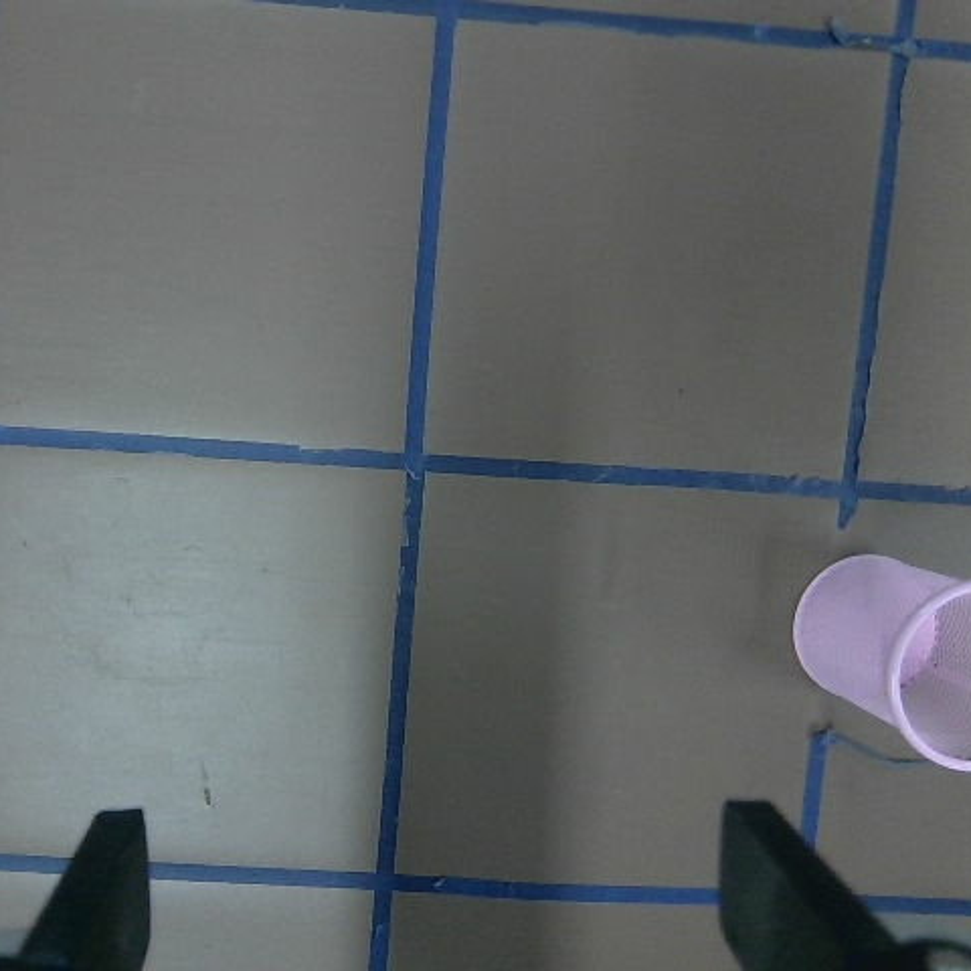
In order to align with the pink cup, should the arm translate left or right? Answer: Right, I think.
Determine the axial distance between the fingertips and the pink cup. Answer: About 27 centimeters, forward only.
